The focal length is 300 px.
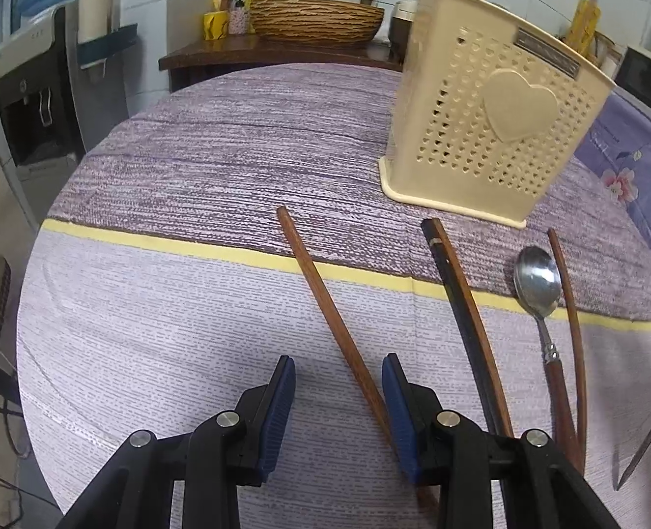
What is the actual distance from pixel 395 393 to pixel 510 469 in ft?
0.156

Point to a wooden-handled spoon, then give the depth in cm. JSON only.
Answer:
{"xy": [540, 294], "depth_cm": 15.7}

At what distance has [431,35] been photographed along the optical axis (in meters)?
0.123

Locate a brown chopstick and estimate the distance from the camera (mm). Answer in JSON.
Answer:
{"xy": [332, 319], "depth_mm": 145}

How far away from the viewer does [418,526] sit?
85 millimetres

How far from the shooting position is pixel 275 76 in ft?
1.299

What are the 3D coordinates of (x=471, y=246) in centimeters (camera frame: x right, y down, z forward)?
(10.3, -1.4, 19.5)

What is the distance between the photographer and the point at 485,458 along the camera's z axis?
0.055 meters

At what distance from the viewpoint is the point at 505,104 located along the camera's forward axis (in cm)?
14.2

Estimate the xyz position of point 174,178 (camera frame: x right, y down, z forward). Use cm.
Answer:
(-11.8, -6.8, 20.7)

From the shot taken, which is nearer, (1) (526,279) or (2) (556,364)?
(2) (556,364)

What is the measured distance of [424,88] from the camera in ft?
0.489

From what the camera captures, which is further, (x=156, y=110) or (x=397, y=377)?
(x=156, y=110)

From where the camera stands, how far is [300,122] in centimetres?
28.6

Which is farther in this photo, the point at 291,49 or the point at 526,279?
the point at 291,49

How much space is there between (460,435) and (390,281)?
4.23 inches

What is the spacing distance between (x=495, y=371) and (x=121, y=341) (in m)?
0.192

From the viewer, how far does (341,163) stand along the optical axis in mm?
240

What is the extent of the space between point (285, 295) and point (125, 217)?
0.134 metres
